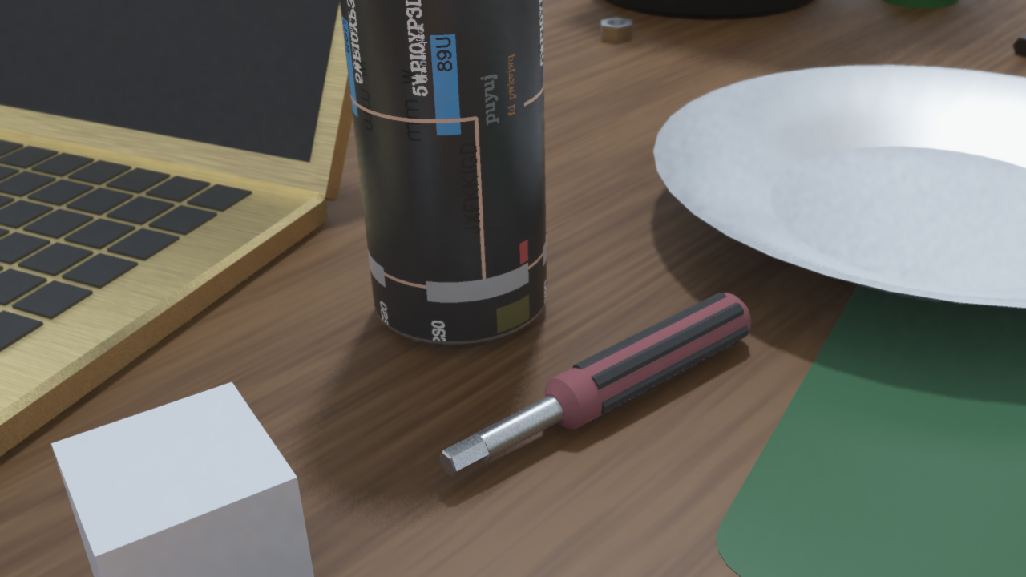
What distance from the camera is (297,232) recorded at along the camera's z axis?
36.1cm

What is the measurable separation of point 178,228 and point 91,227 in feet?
0.098

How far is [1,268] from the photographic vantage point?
0.328 m

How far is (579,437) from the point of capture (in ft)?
0.879

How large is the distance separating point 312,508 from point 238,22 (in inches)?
8.37

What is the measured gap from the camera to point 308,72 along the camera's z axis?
1.229 ft

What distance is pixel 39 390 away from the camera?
273 mm

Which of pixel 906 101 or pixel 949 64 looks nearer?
pixel 906 101

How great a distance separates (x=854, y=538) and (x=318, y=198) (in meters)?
0.217

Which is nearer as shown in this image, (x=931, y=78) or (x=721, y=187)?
(x=721, y=187)

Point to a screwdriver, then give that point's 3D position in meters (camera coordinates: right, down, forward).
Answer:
(613, 377), at (0.026, 0.023, 0.267)

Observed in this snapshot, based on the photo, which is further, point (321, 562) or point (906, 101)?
point (906, 101)

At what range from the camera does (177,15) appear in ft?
1.309

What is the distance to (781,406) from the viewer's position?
276 mm

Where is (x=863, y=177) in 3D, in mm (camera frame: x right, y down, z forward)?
(130, -41, 388)

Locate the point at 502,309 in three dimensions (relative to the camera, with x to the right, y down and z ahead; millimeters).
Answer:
(-3, 6, 298)

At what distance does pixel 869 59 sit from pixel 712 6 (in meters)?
0.097

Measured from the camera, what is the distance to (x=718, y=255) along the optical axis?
349 mm
